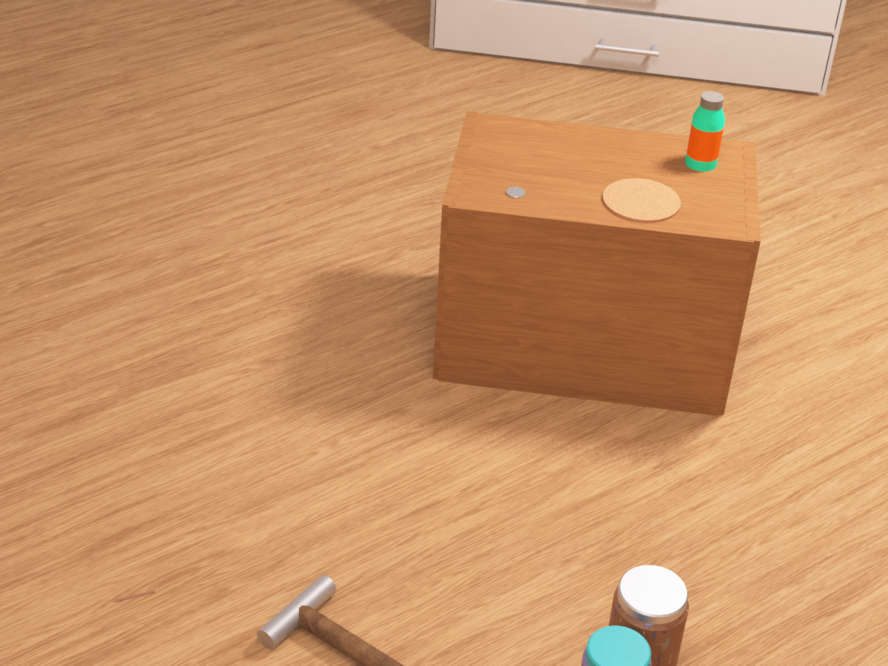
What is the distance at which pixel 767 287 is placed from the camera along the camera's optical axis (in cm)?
232.3

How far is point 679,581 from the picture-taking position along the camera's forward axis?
1.641 m

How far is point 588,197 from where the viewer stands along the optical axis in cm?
196.1

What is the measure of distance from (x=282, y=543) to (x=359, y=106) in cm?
111.4

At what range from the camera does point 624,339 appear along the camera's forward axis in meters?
2.013

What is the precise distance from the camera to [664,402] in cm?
207.0

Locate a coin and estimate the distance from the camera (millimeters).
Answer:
(516, 192), 1957 millimeters

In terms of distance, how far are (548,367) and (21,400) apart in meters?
0.724

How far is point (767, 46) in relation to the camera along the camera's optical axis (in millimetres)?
2787

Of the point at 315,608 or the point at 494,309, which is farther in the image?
the point at 494,309

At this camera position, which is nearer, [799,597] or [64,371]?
[799,597]

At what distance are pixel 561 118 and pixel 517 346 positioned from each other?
2.624 ft

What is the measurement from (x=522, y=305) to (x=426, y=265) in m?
0.358

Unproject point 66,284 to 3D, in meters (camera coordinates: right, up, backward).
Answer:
(-0.569, 0.073, -2.244)

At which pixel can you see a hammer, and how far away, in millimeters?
(320, 626), 1704 millimeters

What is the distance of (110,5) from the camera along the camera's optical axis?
3003mm

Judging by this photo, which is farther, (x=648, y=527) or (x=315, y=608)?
(x=648, y=527)

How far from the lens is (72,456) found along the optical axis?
194.3cm

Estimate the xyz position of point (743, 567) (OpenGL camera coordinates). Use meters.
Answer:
(0.371, -0.291, -1.841)
